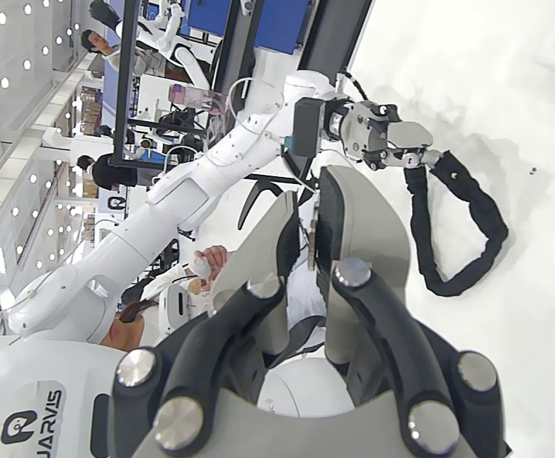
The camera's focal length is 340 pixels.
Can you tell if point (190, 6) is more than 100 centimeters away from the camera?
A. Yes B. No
A
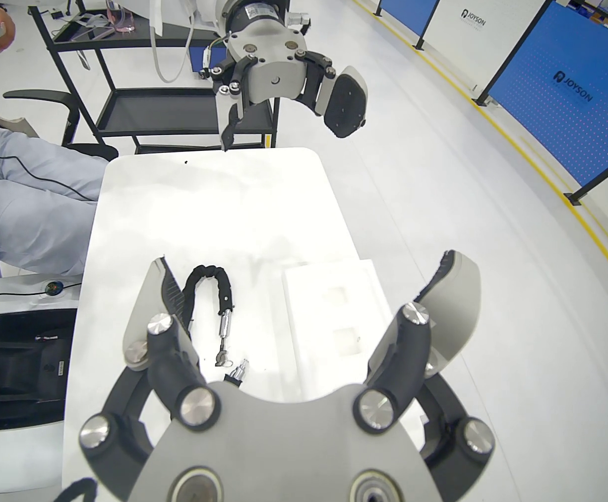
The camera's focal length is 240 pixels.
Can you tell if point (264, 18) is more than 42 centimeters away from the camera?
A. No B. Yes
A
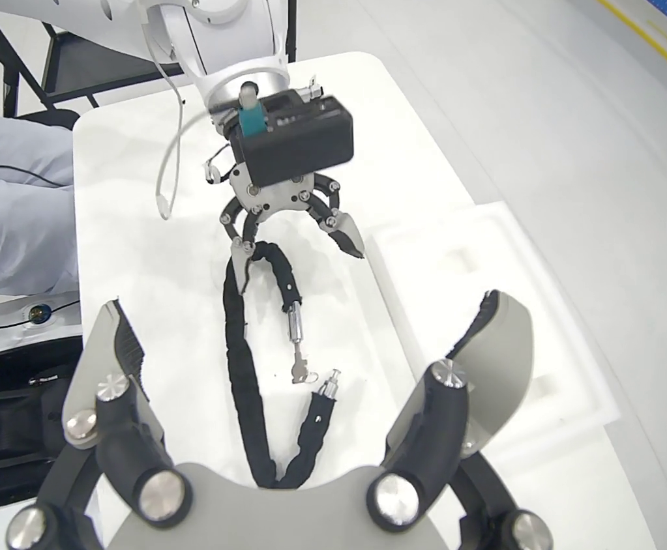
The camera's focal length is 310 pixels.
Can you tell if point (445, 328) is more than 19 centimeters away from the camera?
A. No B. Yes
B
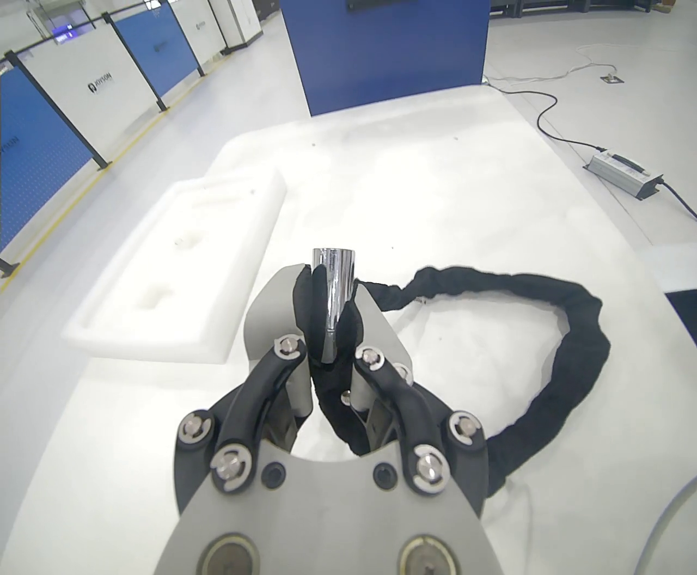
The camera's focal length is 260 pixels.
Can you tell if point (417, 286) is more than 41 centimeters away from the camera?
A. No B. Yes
A
